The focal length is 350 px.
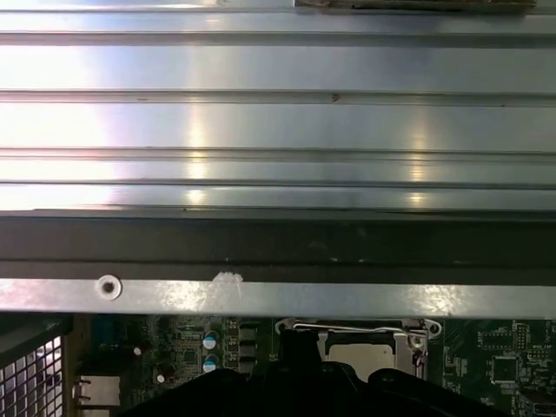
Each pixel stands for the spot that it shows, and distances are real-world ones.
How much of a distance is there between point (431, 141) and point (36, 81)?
0.912 ft

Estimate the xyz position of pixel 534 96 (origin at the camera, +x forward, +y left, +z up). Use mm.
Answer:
(233, -177, 79)

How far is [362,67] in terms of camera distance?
0.769 ft

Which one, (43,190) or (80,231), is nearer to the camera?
(80,231)

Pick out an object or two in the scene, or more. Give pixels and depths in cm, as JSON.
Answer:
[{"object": "cpu", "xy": [361, 352], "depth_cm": 20.6}]

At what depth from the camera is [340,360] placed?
8.12 inches

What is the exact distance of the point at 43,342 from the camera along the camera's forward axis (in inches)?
6.56

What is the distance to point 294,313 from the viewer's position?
0.065m

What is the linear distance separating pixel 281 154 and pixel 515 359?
0.653 feet

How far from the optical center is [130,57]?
0.237m

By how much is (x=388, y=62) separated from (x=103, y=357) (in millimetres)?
264

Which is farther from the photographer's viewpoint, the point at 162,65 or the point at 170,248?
the point at 162,65

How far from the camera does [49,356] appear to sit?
17.1cm

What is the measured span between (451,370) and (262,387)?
0.550ft

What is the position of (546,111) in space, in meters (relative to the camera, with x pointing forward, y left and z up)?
(0.234, -0.185, 0.069)

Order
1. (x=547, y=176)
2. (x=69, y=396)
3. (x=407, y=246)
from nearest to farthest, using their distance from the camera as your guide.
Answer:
(x=407, y=246)
(x=69, y=396)
(x=547, y=176)

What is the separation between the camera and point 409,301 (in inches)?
2.54

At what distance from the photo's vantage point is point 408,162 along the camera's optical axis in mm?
239
